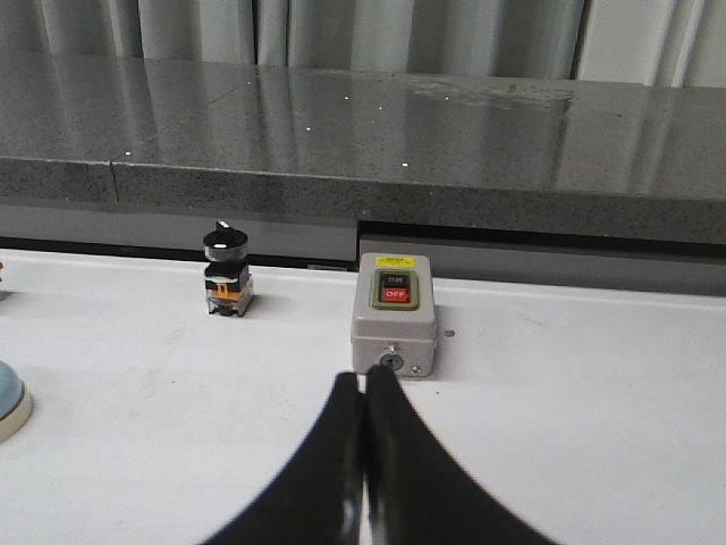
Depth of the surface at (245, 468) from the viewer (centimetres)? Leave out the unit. 32.4
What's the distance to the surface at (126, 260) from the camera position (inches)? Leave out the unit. 21.3
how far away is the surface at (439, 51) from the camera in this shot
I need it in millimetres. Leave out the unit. 1090
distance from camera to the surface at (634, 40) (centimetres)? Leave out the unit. 98.3
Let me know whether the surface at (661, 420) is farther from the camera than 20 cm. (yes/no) yes
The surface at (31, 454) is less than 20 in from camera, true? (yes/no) yes
